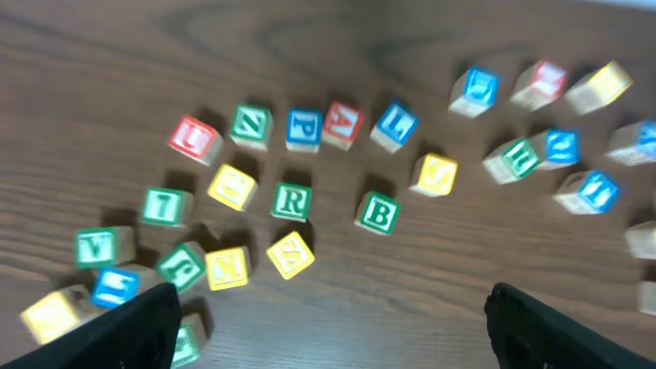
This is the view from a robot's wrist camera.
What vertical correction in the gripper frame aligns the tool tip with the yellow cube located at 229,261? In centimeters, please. Down: 10.4 centimeters.
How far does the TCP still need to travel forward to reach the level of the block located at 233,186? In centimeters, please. 17.9 centimeters.
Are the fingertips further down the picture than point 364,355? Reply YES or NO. NO.
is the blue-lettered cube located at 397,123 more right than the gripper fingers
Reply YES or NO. YES
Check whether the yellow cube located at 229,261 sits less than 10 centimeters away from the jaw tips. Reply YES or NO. NO
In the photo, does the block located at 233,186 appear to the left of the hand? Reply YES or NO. YES
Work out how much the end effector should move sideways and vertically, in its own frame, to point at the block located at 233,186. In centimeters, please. Left: 8.1 centimeters, down: 5.2 centimeters.
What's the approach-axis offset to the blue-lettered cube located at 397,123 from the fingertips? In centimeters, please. Approx. 22.0 centimeters.
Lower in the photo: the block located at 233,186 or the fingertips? The fingertips.
